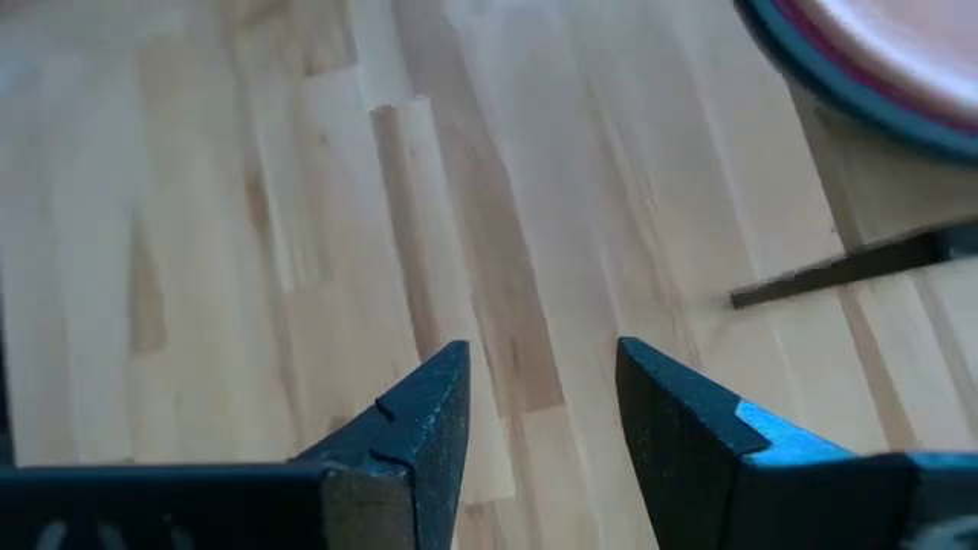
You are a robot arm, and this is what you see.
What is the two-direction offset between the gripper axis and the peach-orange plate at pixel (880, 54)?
You'd move 8.7cm right and 6.5cm up.
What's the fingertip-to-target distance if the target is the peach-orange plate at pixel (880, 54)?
The gap is 11.6cm.
